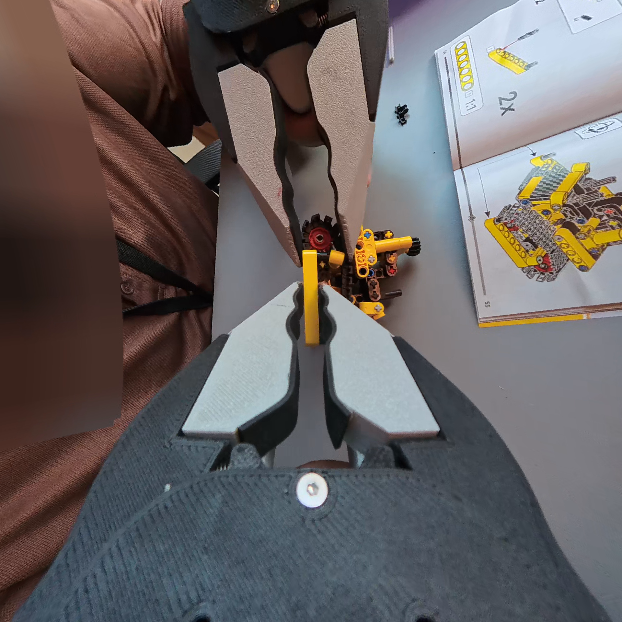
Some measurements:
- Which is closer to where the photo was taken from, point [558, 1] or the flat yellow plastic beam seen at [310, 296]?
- The flat yellow plastic beam seen at [310, 296].
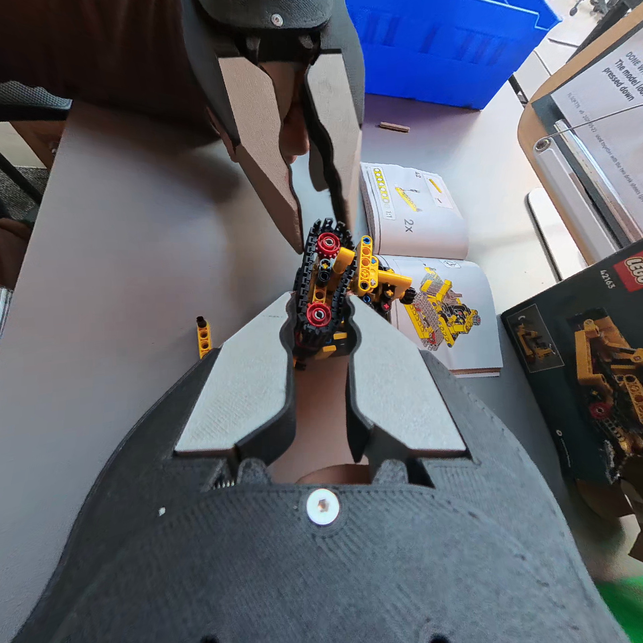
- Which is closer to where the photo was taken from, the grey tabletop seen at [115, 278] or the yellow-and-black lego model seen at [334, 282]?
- The yellow-and-black lego model.
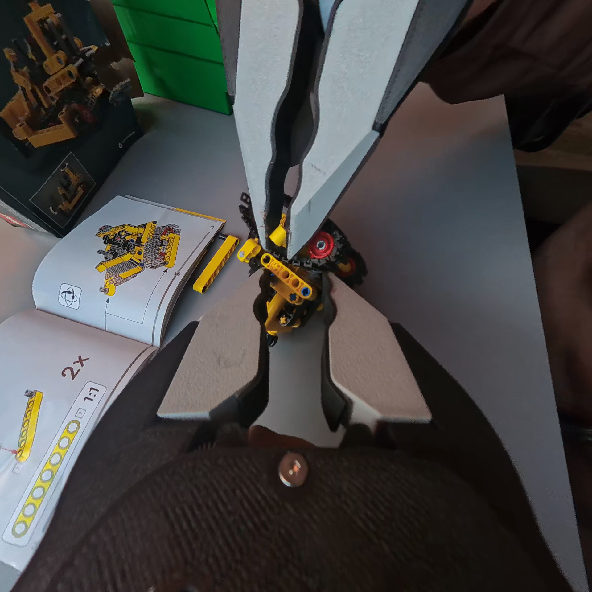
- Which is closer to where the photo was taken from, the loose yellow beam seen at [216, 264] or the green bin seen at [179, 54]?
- The loose yellow beam.
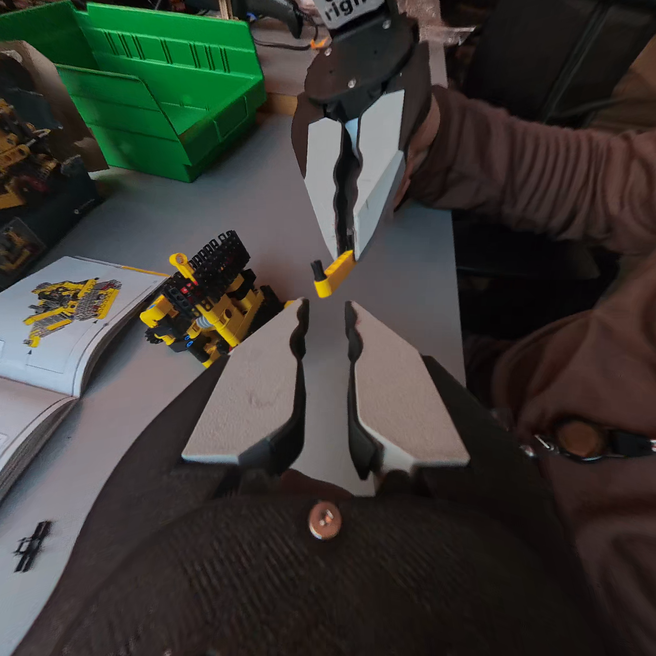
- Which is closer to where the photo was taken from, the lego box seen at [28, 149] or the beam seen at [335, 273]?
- The beam.
